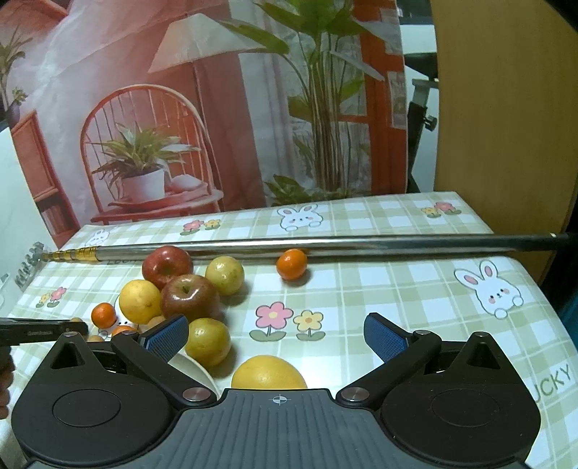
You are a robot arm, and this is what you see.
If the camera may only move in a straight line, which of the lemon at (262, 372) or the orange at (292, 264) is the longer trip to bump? the orange
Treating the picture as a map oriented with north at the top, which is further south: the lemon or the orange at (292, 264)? the lemon
